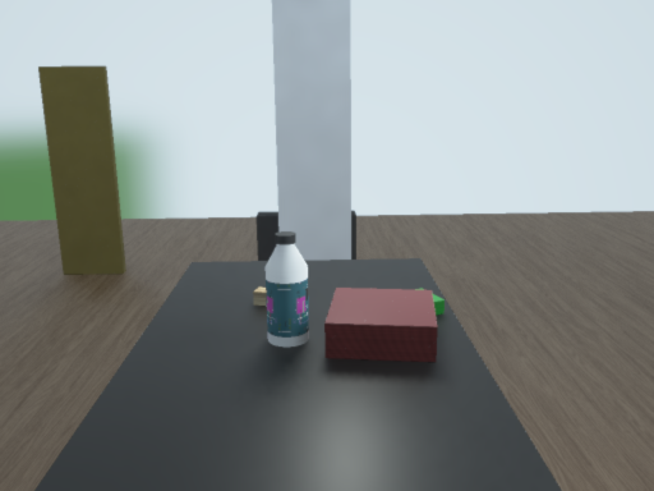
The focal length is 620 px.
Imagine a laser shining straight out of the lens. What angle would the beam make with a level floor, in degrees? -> Approx. 15°.
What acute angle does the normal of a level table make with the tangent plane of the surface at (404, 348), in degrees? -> Approx. 0°.
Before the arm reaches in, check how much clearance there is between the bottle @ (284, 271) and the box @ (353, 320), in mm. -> Approx. 33 millimeters.
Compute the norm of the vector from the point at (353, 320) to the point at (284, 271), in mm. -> Approx. 120 millimeters.
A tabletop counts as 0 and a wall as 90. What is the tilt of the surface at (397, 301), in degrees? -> Approx. 0°.
